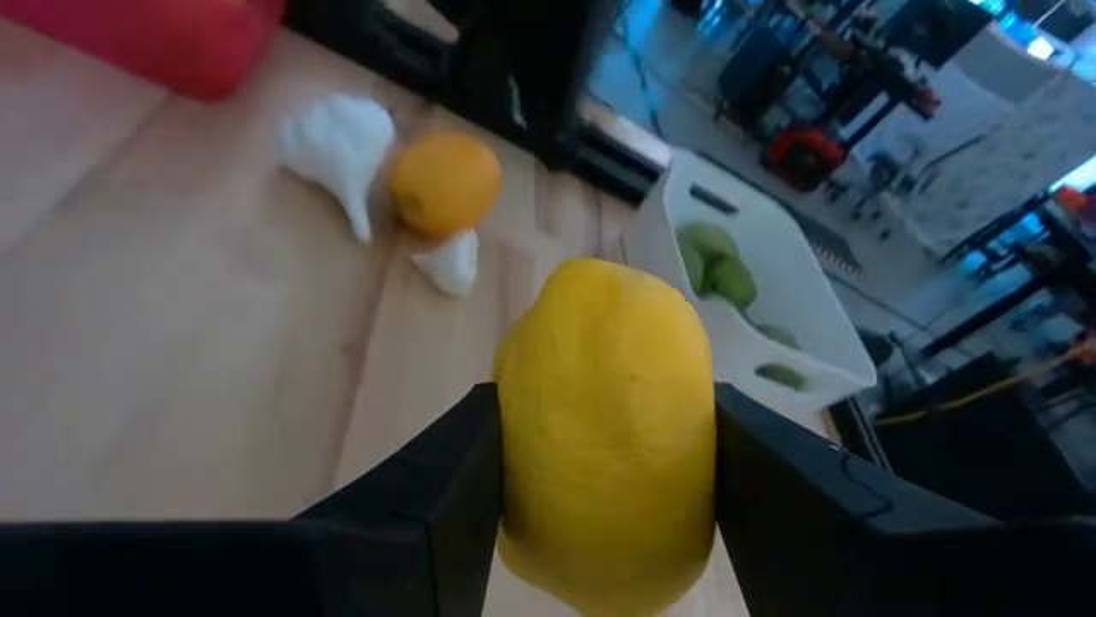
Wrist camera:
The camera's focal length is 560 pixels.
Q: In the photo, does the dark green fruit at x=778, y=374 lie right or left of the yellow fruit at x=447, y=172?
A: right
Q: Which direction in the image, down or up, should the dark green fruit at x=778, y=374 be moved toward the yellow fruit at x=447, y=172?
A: up
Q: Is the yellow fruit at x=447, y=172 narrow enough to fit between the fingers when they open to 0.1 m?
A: yes
